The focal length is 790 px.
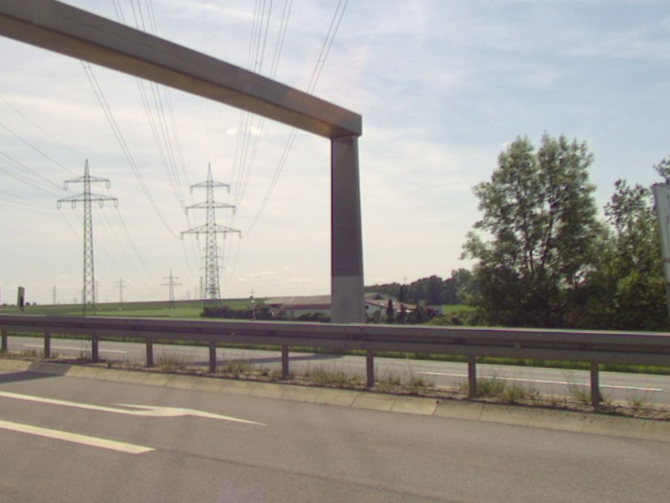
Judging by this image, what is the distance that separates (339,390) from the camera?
9.76 m

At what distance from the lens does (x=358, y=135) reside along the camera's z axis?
22955 millimetres

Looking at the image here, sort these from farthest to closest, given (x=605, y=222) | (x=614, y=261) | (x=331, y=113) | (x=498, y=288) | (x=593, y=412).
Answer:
(x=605, y=222), (x=498, y=288), (x=614, y=261), (x=331, y=113), (x=593, y=412)

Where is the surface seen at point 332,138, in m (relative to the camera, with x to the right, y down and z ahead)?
(-0.14, -3.11, 23.06)

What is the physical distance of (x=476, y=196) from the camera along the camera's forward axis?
1572 inches

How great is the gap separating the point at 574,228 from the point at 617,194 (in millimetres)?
5352

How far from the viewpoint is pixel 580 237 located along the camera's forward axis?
3992 cm

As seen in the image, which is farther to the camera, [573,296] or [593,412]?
[573,296]

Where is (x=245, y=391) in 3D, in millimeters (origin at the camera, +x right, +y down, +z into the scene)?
(-1169, 1768, 10266)

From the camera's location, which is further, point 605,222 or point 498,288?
point 605,222

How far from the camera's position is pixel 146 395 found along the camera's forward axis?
10.2 meters

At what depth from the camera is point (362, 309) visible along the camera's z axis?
2258 centimetres

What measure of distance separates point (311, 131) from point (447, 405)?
1434 cm

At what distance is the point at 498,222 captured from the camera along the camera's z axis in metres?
41.7

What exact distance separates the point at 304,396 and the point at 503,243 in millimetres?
30632

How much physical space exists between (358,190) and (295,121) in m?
2.87

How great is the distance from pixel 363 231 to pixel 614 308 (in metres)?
16.5

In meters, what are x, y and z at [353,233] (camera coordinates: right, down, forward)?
(0.44, -0.48, 22.62)

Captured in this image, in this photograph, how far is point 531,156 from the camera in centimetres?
3966

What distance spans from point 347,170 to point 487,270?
17430 millimetres

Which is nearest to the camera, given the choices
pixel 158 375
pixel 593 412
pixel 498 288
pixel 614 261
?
pixel 593 412

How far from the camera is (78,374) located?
12.0 meters

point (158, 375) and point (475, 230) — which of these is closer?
point (158, 375)
